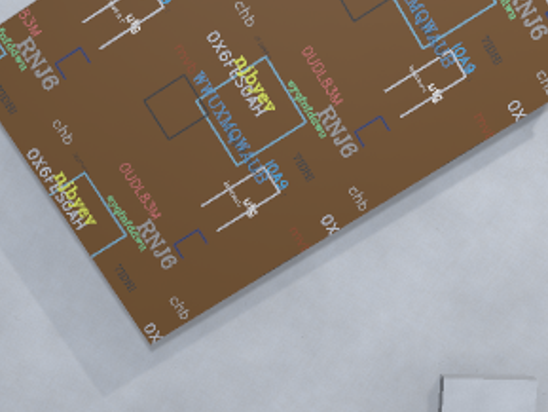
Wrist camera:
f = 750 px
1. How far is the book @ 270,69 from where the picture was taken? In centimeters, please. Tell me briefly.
The estimated depth of the book @ 270,69 from the camera is 33.7 centimetres.
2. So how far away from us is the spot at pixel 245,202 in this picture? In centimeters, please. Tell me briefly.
Measured from the camera, the spot at pixel 245,202 is 34.6 centimetres away.
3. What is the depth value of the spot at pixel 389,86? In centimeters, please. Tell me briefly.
From the viewpoint of this photo, the spot at pixel 389,86 is 34.0 centimetres away.
